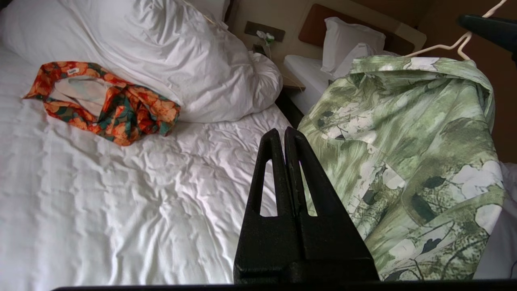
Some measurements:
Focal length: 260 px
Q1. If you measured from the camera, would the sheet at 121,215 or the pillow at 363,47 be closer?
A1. The sheet is in front.

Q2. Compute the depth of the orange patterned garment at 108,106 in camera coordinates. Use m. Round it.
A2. It's 0.79 m away.

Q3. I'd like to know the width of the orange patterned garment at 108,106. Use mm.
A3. 201 mm or so.

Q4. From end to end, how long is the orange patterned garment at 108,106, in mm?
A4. Estimated 457 mm.

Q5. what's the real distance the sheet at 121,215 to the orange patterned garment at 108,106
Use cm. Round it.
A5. Somewhere around 35 cm.

